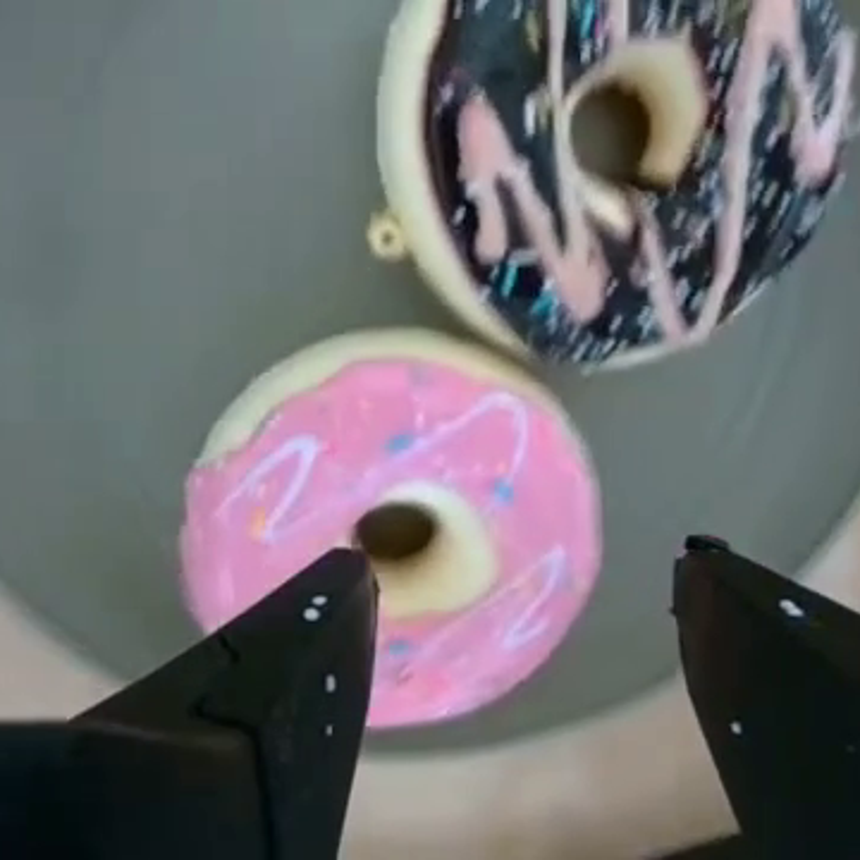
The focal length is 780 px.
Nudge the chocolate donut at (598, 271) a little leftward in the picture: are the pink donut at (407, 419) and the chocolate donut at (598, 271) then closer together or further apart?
closer together
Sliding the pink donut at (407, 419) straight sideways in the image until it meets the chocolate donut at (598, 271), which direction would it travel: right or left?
right
